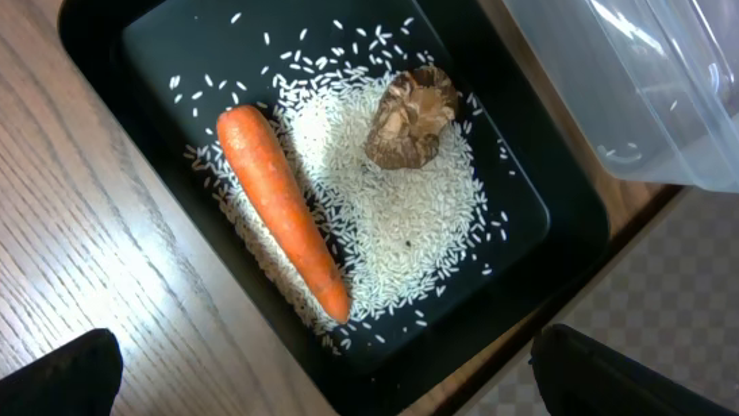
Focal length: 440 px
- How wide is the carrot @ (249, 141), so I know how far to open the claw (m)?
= 0.023
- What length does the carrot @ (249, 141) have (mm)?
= 132
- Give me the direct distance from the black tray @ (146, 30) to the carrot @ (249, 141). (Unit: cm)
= 9.2
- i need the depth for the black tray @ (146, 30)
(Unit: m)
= 0.246
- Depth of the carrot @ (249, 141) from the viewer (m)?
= 0.227
